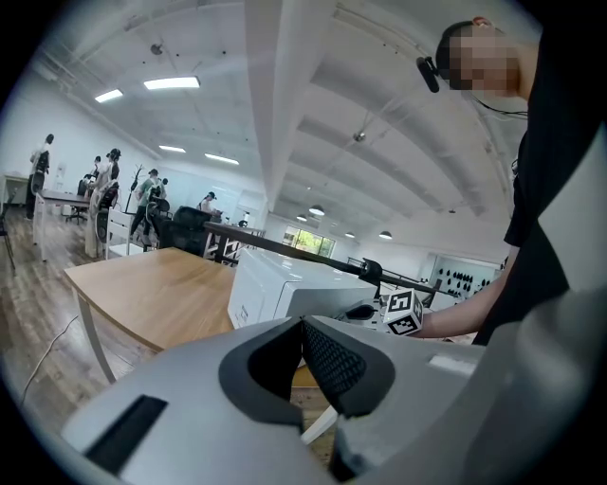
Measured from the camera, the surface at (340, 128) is 2.61 m away.
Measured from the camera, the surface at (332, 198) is 5.85 m away.
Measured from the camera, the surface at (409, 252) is 5.16 m away.
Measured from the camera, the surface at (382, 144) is 2.62 m away.
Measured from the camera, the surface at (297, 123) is 2.70 m away.
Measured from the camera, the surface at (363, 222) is 5.92 m away.
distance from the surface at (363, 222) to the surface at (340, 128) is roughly 4.11 m
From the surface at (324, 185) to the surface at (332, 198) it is 0.95 m.
